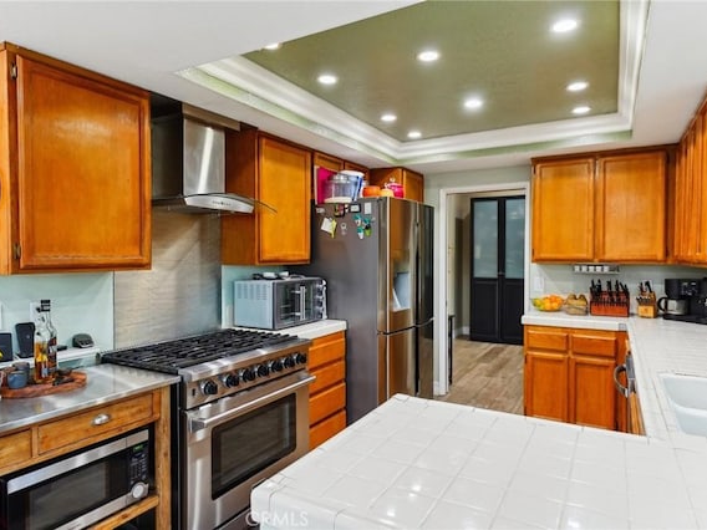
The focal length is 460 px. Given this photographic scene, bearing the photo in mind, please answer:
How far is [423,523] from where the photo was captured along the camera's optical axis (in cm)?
76

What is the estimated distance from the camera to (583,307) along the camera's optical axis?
373cm

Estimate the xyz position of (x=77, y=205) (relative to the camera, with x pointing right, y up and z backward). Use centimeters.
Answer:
(-121, 26, -204)

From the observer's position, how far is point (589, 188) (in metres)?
3.69

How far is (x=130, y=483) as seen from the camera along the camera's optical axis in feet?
6.20

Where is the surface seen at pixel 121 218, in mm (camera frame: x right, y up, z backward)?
(-1109, 223, -2220)

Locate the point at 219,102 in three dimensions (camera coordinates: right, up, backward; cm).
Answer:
(-72, 88, -251)

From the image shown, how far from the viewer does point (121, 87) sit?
2195mm

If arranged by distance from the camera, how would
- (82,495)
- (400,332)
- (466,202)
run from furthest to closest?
(466,202)
(400,332)
(82,495)

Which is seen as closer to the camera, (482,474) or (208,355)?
(482,474)

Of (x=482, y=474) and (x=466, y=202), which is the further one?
(x=466, y=202)

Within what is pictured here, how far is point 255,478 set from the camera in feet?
8.09

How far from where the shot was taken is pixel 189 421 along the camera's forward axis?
2073 mm

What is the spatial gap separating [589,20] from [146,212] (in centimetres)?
223

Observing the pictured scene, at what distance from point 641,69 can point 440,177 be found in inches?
107

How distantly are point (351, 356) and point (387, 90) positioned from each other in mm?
1886

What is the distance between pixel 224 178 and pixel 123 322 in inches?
42.3

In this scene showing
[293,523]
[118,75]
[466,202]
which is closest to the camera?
[293,523]

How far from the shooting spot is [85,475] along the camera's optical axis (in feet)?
5.71

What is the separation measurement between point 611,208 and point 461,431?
3.15 m

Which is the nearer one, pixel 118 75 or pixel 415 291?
pixel 118 75

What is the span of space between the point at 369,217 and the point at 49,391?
225cm

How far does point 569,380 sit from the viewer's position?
11.3 ft
